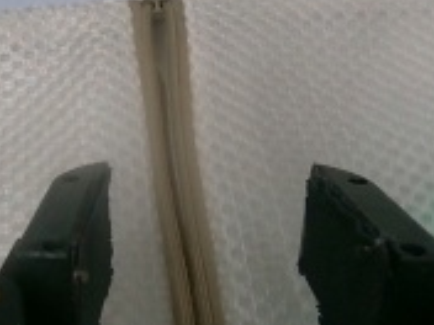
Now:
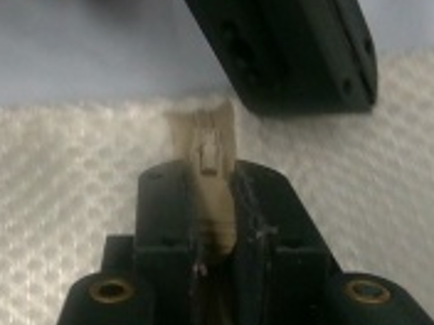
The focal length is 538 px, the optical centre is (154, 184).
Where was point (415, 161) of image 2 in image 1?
[334, 53]
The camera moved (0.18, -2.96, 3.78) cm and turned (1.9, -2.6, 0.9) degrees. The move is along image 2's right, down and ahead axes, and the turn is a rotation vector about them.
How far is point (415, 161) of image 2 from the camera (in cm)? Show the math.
Same point in image 1: (334, 53)
Lens distortion: small
Corrected for the turn = (334, 53) rotated by (-1.9, 2.6, -0.9) degrees = (358, 67)
Shift in y = 67 − 161 = -94 px
Pixels from centre = 67 − 184 = -117 px
Depth = (focal length × move down − pixels from centre × move ahead) / shift = (538 × (-2.96) − (-117) × 3.78) / (-94) = (-1592.48 − (-442.26)) / (-94) = -1150.22 / (-94) = 12.2 cm
